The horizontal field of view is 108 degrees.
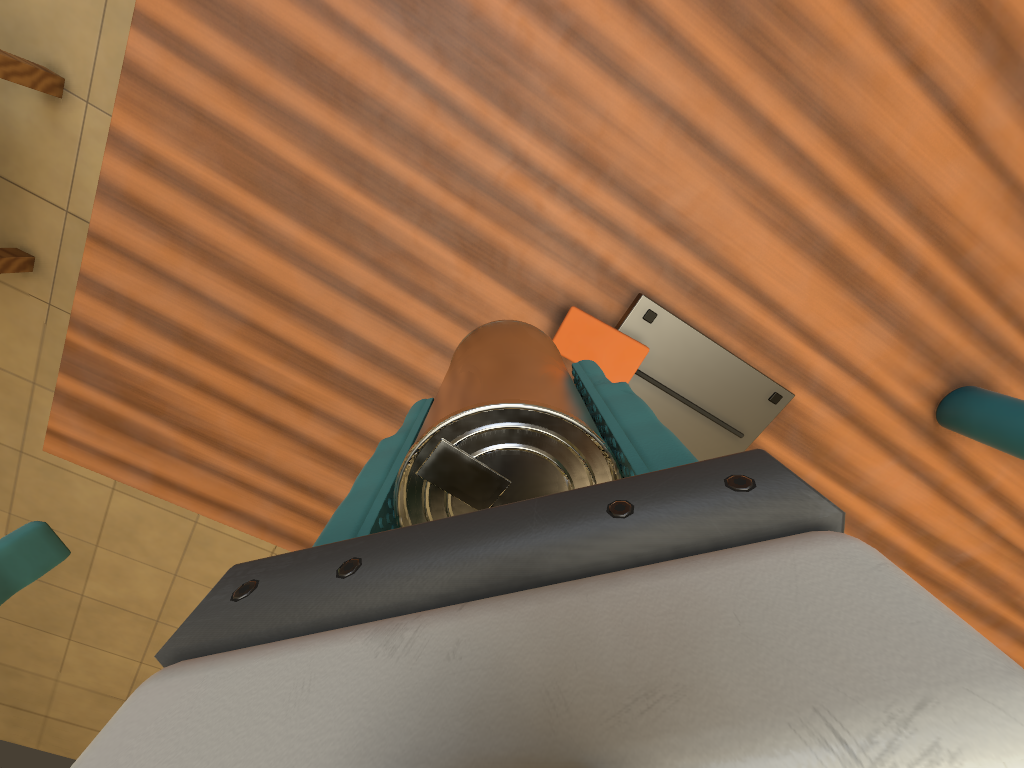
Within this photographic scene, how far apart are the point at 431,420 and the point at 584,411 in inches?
1.89

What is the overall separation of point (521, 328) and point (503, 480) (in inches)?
4.10

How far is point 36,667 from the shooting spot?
5.526 feet

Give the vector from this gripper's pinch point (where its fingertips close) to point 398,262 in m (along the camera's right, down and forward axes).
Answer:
(-0.113, -0.132, 0.195)

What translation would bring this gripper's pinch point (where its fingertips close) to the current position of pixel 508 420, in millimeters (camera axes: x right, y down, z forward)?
(1, 1, -82)

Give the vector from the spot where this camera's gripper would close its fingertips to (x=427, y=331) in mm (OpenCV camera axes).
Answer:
(-89, -66, 219)

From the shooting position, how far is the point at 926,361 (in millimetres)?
427

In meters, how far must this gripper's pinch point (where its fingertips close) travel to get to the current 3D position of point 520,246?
0.242

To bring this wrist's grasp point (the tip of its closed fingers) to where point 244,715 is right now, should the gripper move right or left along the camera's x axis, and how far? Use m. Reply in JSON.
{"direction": "left", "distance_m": 0.032}

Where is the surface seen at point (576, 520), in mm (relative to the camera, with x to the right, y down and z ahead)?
(11, 24, 66)

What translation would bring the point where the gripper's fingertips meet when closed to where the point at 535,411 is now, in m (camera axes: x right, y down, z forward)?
(0.008, -0.002, -0.087)

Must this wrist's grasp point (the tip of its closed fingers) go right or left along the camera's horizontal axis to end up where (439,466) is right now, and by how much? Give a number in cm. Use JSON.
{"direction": "left", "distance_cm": 1.8}

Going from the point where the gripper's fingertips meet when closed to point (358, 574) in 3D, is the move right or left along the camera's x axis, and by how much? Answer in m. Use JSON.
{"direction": "left", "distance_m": 0.025}

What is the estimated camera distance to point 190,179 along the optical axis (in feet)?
1.154

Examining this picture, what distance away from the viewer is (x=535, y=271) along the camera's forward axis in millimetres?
385

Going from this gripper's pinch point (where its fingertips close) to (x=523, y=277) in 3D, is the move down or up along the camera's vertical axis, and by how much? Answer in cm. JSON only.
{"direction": "up", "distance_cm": 11.9}

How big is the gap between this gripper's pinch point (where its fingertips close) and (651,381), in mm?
272

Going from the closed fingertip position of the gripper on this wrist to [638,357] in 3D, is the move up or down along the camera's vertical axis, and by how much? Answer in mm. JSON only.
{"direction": "up", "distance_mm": 36}

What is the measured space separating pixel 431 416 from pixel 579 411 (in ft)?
0.150

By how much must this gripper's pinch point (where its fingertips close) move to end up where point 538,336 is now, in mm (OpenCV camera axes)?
(16, -33, 7)
